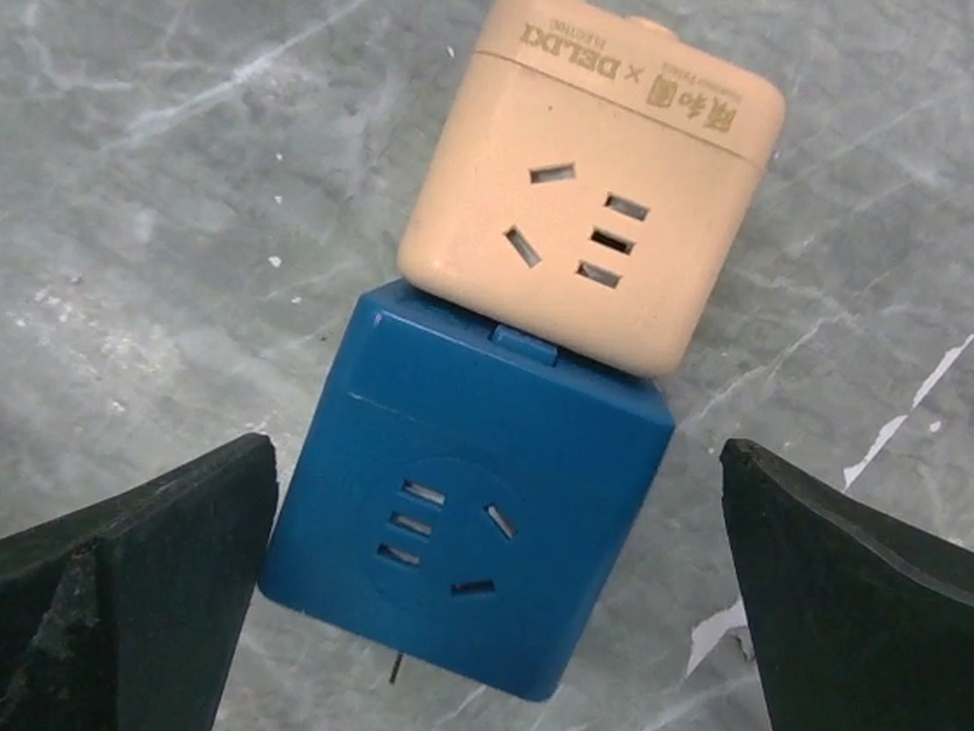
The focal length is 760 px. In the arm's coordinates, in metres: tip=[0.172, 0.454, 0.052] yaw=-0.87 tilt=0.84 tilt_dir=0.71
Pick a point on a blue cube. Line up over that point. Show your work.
Blue cube: at (482, 449)
Where the gripper would land: (496, 453)
Error right in the image ~ -0.001 m
Error up in the image ~ 0.003 m
Image right, in the arm's axes = (cos(yaw), sin(yaw)) = (cos(-0.87), sin(-0.87)) = (0.645, -0.764)
Image up, in the arm's axes = (-sin(yaw), cos(yaw)) = (0.764, 0.645)
Move = error right * image right + error up * image up = -0.001 * (0.645, -0.764) + 0.003 * (0.764, 0.645) = (0.002, 0.003) m
Goal = tip + move = (0.172, 0.454) + (0.002, 0.003) = (0.174, 0.457) m
Distance to move = sqrt(0.002**2 + 0.003**2) = 0.004 m
Lined up to begin with (within 0.02 m)? 0.004 < 0.02, so yes
